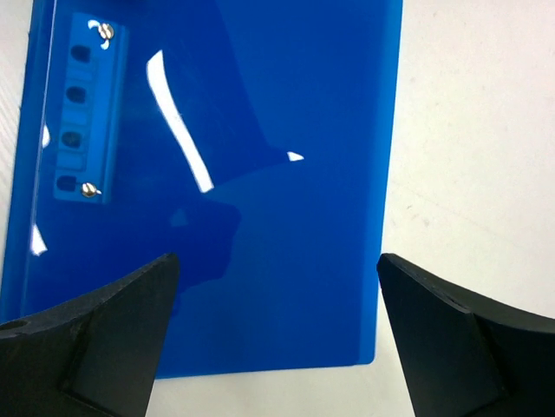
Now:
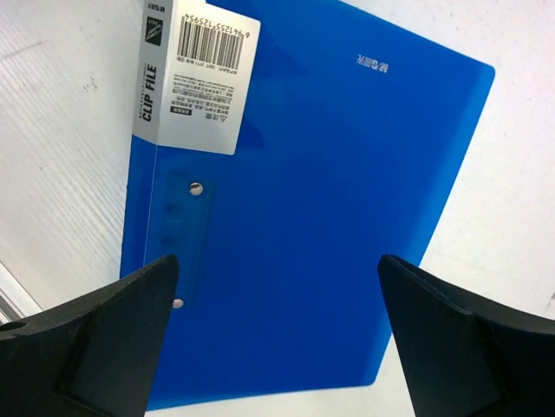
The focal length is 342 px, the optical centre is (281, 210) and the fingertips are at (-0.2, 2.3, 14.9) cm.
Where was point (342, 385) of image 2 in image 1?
[335, 364]
